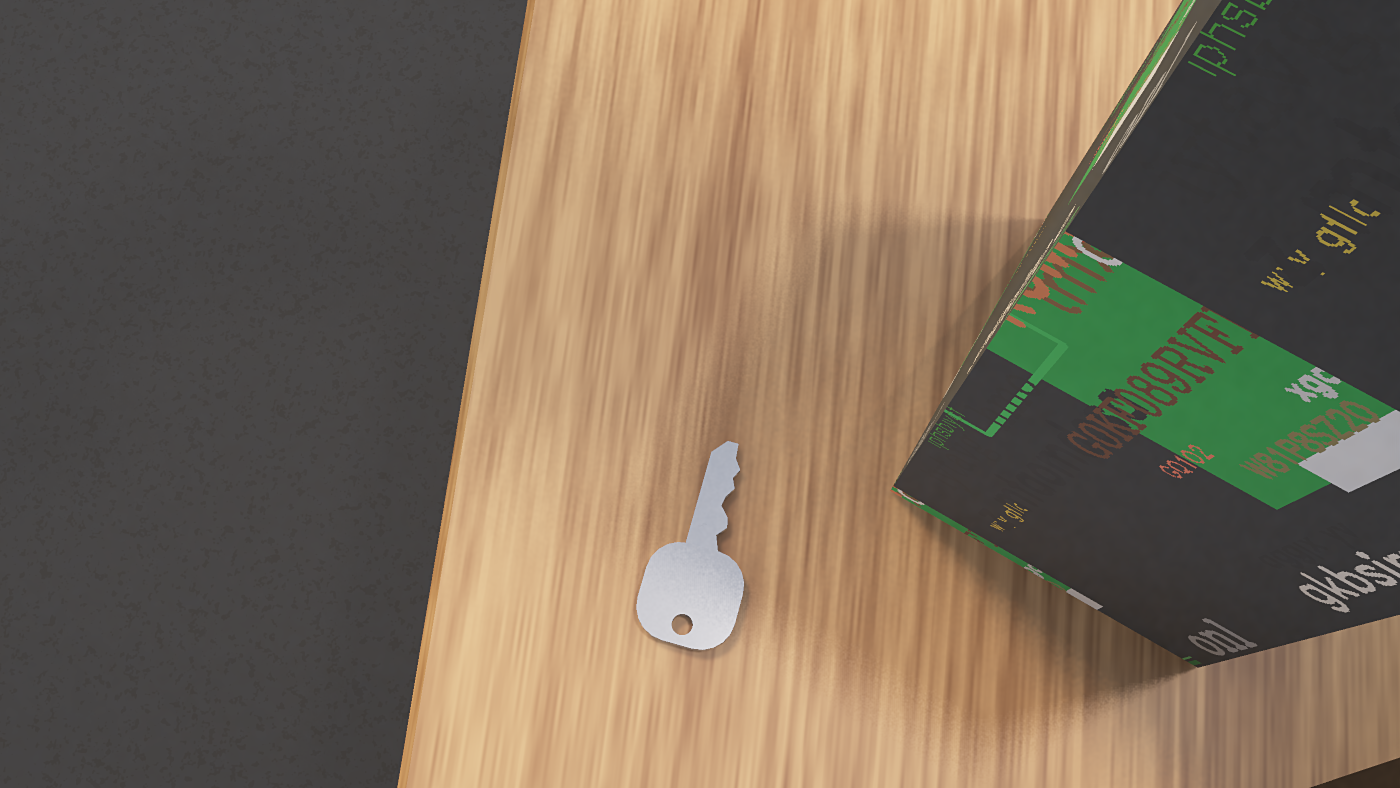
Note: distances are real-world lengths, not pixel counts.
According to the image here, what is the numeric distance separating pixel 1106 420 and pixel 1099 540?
5.1 centimetres

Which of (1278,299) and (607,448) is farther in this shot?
(607,448)

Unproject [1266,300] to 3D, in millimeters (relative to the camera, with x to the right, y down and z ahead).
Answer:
(56, -9, 144)

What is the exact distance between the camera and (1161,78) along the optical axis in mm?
135

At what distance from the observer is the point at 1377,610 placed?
0.199 meters

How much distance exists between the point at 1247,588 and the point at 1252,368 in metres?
0.073

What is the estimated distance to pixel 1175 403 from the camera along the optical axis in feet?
0.578

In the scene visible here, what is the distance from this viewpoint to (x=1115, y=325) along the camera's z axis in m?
0.166

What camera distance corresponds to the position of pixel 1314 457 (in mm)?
168

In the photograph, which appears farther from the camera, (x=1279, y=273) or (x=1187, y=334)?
(x=1187, y=334)

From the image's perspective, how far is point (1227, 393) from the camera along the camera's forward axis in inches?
6.54

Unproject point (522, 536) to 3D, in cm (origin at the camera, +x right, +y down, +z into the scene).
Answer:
(-3.4, 2.7, 27.8)

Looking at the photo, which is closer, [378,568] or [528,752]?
[528,752]

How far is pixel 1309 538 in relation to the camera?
0.190m

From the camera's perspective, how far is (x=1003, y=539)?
26.8cm

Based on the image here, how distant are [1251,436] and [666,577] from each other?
12.7 centimetres

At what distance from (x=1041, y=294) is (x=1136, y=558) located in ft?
0.270

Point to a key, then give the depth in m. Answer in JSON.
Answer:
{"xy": [696, 569], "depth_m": 0.274}
